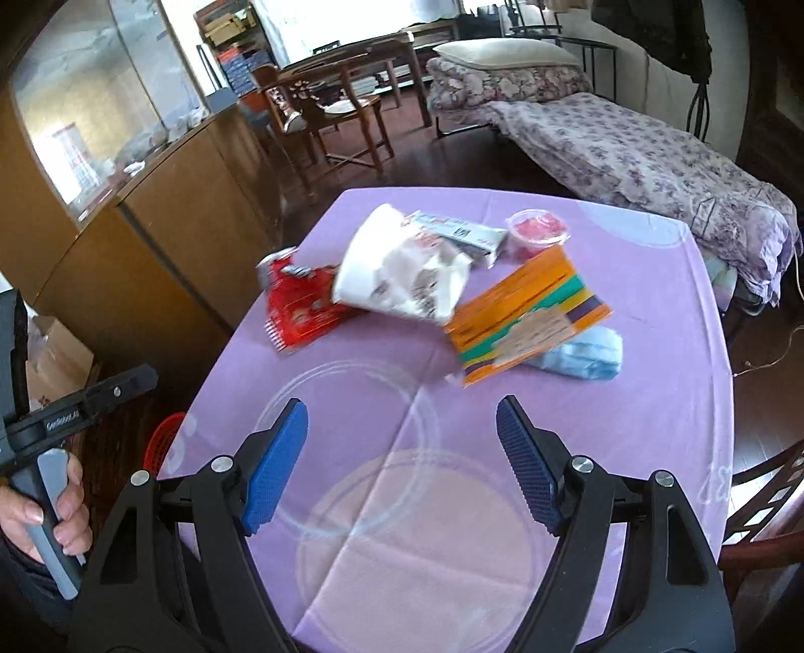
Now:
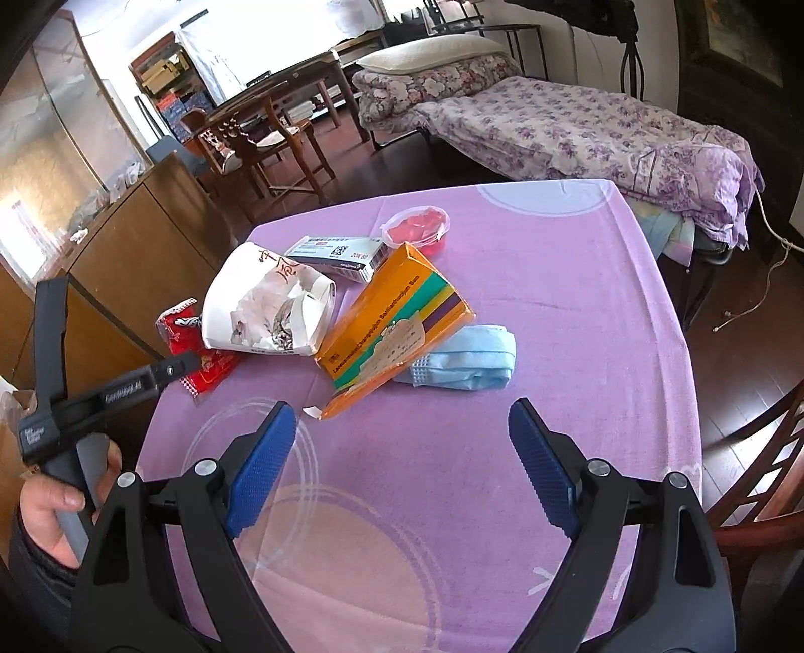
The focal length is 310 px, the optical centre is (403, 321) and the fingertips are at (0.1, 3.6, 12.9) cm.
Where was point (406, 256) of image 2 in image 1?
[558, 256]
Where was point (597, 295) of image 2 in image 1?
[674, 318]
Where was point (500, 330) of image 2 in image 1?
[613, 332]
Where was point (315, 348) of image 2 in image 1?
[449, 320]
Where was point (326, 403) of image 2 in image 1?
[463, 372]
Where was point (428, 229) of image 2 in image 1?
[550, 233]
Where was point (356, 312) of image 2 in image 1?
[501, 293]
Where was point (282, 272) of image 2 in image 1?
[421, 241]
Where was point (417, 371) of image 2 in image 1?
[550, 355]
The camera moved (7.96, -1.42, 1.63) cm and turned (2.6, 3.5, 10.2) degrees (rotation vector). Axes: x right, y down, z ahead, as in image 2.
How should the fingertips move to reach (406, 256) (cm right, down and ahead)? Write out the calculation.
In image 1: (558, 256)
Lens distortion: too large to triangulate
Estimated depth ≈ 16.8 cm
Right of the camera = (x − centre x) × depth / focal length = (406 − 403) × 16.8 / 310 = 0.2 cm
Down from the camera = (y − centre y) × depth / focal length = (256 − 321) × 16.8 / 310 = -3.5 cm
From the fingertips = (right, down, depth) − fingertips = (0.2, -3.5, 16.8) − (0.1, 3.6, 12.9) = (0.1, -7.1, 3.9) cm
Would closing now pinch that exact spot? no
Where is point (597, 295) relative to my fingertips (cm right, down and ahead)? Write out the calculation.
In image 1: (674, 318)
Lens distortion: too large to triangulate
Estimated depth ≈ 18.7 cm
Right of the camera ≈ 13.6 cm
Down from the camera ≈ -1.9 cm
From the fingertips = (right, down, depth) − fingertips = (13.6, -1.9, 18.7) − (0.1, 3.6, 12.9) = (13.5, -5.5, 5.8) cm
Would closing now pinch that exact spot? no
